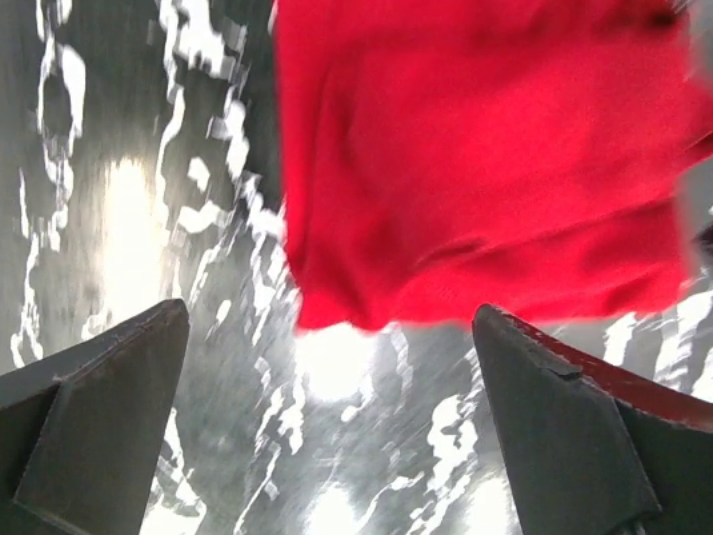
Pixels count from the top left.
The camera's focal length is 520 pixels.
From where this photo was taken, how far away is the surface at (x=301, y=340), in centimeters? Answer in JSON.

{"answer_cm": 27.1}

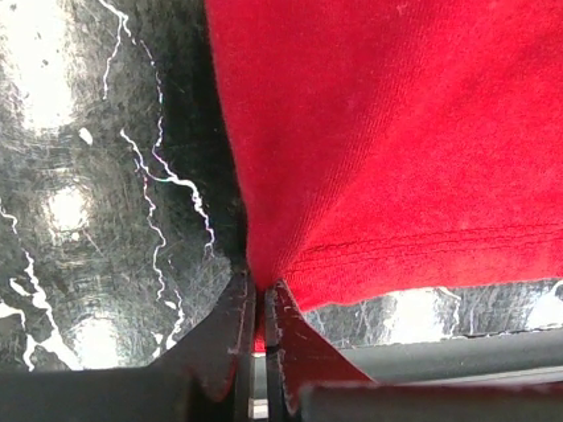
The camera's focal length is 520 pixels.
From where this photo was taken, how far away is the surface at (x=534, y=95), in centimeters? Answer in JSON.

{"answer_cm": 14.3}

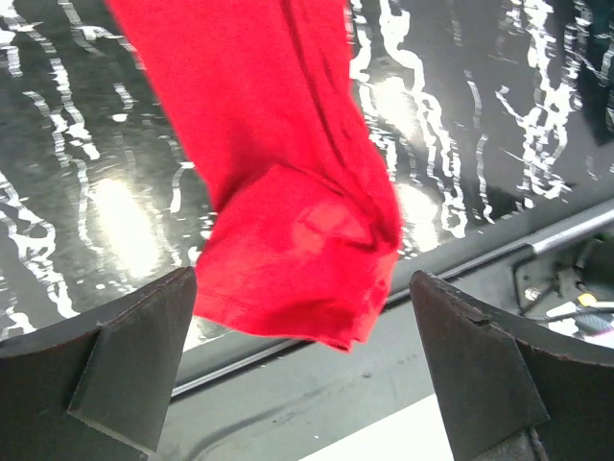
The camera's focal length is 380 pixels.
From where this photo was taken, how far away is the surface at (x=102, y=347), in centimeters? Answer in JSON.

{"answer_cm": 8.2}

